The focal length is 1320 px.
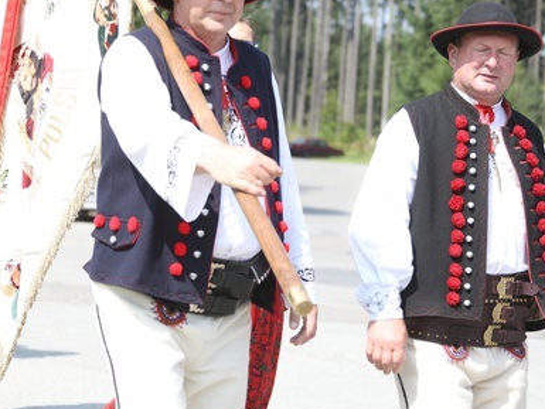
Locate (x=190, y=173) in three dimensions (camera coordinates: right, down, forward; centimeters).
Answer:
(-26, -10, 424)

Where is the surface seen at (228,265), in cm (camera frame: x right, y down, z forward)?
(-15, 21, 456)

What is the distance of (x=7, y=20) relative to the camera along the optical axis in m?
6.05

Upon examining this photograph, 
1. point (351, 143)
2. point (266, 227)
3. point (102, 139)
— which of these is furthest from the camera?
point (351, 143)

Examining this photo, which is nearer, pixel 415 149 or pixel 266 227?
pixel 266 227

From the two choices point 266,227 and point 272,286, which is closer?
point 266,227

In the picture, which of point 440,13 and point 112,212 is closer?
point 112,212

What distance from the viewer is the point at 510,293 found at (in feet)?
16.8

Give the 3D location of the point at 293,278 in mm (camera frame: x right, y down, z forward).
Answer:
(62, 214, 3858)

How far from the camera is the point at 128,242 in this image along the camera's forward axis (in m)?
4.45

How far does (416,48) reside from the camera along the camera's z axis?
55840mm

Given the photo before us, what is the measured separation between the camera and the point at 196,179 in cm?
432

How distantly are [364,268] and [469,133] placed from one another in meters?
0.70

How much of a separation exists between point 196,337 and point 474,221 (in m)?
1.23

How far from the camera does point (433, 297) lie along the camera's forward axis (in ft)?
16.5

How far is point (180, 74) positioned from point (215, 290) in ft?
2.48

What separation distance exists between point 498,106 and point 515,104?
46239 millimetres

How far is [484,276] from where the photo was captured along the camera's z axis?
16.6ft

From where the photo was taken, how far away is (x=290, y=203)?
4945 millimetres

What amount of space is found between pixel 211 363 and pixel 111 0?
188 centimetres

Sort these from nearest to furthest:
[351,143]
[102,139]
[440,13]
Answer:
[102,139]
[440,13]
[351,143]

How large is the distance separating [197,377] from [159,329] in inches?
10.2

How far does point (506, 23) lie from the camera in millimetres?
5221
